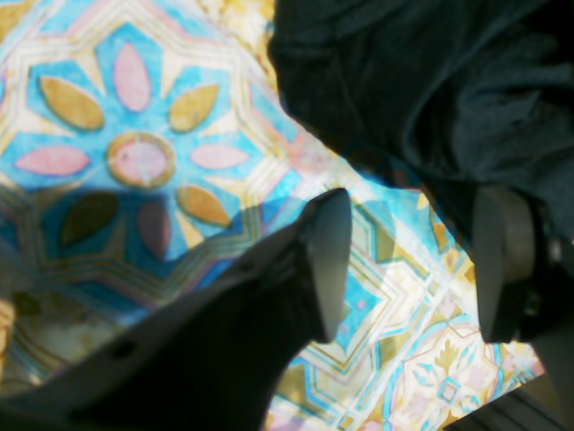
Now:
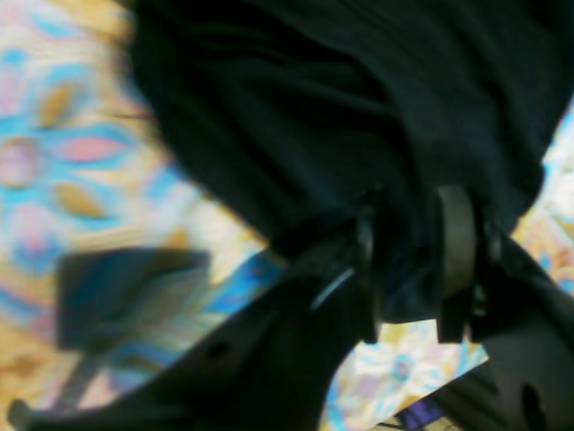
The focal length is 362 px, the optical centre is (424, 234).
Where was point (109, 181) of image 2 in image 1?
[230, 190]
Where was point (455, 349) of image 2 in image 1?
[493, 376]
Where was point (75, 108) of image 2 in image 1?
[211, 116]
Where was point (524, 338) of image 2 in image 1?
on the gripper
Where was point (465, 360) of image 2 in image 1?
[500, 387]
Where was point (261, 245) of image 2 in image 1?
hidden
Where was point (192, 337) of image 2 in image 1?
hidden
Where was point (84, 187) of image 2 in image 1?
[207, 193]
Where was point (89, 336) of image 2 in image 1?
hidden
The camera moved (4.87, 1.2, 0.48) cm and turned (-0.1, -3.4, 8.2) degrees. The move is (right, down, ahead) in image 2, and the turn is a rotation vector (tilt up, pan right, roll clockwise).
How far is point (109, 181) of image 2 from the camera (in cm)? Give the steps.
Match in image 1: (230, 190)
Lens distortion: small
With the camera's turn undone = (230, 190) rotated by (0.1, 3.4, -8.2) degrees = (253, 216)
Shift in x = 253 − 109 = 144 px
Pixels from centre = 253 − 424 = -171 px
Depth = (focal length × move right − pixels from centre × move ahead) / shift = (362 × 4.87 − (-171) × 0.48) / 144 = (1762.94 − (-82.08)) / 144 = 1845.02 / 144 = 12.8 cm
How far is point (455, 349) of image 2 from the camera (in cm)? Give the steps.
Match in image 1: (493, 376)
Lens distortion: small
With the camera's turn undone = (493, 376) rotated by (0.1, 3.4, -8.2) degrees = (535, 364)
Shift in x = 535 − 455 = 80 px
Pixels from centre = 535 − 424 = 111 px
Depth = (focal length × move right − pixels from centre × move ahead) / shift = (362 × 4.87 − 111 × 0.48) / 80 = (1762.94 − 53.28) / 80 = 1709.66 / 80 = 21.4 cm
